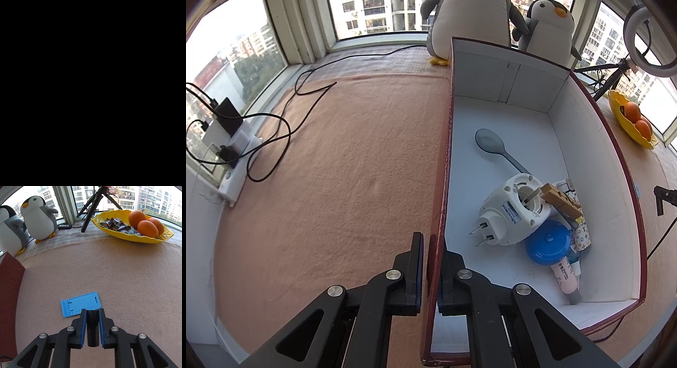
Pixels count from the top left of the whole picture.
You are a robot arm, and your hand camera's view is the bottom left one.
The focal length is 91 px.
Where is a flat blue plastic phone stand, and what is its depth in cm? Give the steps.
Position in the image: (81, 304)
Opposite edges: (61, 309), (99, 299)
Span in the image = √((99 - 61)² + (309 - 299)²) = 39 px
Real span ≈ 7.8 cm
Distance = focal length · real span / span in the image = 91 · 7.8 / 39 = 18.2 cm
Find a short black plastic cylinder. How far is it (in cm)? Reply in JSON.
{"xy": [93, 329], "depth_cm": 10.7}
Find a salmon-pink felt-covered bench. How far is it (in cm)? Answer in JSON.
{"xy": [136, 289], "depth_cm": 17.9}
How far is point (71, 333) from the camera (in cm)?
7.0
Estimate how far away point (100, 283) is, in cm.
19.4
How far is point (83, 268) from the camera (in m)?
0.21
